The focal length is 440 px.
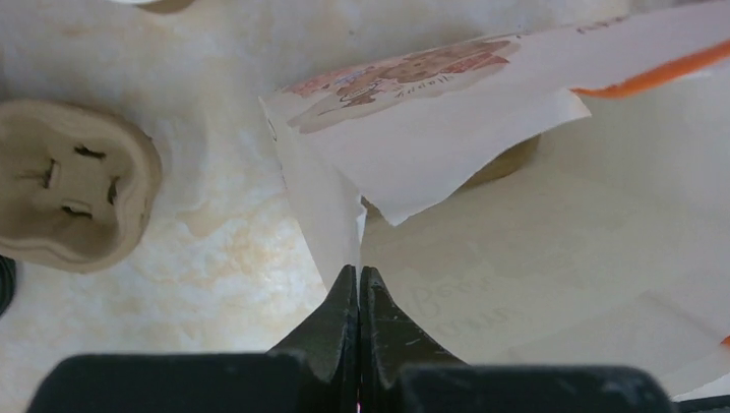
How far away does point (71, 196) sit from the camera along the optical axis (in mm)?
321

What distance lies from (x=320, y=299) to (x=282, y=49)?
221mm

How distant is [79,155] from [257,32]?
16.3cm

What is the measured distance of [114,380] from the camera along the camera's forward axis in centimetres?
3.2

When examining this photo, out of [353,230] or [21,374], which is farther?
[21,374]

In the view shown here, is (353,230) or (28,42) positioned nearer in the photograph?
(353,230)

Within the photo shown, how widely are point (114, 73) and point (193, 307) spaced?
202 millimetres

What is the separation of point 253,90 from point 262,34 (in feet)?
0.146

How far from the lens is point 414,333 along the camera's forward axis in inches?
3.51

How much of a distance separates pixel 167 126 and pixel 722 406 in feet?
2.309

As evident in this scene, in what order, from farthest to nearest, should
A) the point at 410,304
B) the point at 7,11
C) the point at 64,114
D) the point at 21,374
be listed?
1. the point at 21,374
2. the point at 7,11
3. the point at 64,114
4. the point at 410,304

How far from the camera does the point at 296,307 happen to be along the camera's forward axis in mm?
403

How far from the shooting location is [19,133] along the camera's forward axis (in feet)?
0.937

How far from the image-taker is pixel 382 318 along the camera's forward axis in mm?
97

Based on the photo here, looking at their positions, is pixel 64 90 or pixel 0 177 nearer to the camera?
pixel 0 177

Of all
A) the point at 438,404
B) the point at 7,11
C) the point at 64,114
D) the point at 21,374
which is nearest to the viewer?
the point at 438,404

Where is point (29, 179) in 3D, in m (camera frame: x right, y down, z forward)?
(-0.233, -0.019, 0.301)

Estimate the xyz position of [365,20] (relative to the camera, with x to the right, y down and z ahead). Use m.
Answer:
(0.000, -0.155, 0.370)

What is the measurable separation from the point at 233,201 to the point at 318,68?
13.3cm

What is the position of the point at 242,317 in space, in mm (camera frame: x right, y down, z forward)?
(-111, 101, 394)

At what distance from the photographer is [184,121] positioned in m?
0.355

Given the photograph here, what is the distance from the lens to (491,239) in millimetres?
269

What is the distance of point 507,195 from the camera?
31.8cm
